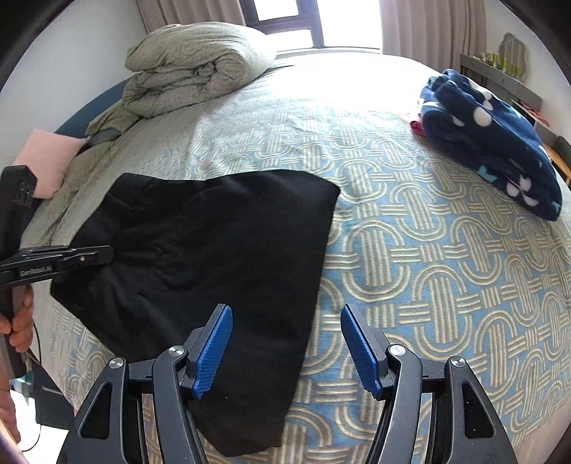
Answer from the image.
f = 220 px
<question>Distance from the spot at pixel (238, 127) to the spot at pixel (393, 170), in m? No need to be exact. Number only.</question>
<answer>0.35</answer>
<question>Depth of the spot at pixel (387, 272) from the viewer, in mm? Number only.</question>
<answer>193</answer>
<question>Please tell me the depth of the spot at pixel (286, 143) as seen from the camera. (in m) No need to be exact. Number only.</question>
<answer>0.35</answer>
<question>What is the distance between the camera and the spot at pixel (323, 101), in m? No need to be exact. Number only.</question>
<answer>0.45</answer>
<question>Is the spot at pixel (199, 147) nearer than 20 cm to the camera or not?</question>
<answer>no</answer>
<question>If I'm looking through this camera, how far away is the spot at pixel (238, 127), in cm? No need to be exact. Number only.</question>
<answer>44</answer>
